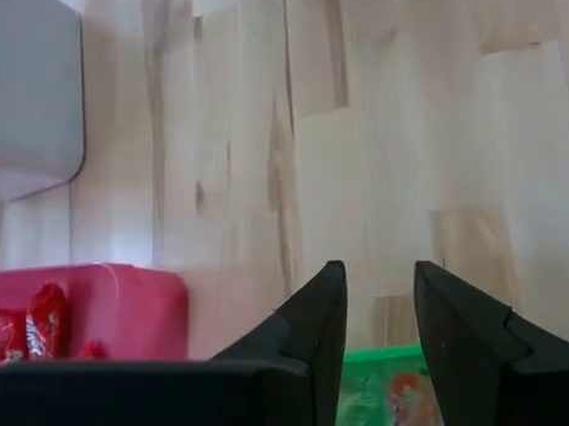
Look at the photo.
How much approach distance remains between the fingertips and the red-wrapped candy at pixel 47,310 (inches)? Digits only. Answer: 6.9
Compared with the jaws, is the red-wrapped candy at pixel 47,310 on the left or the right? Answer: left
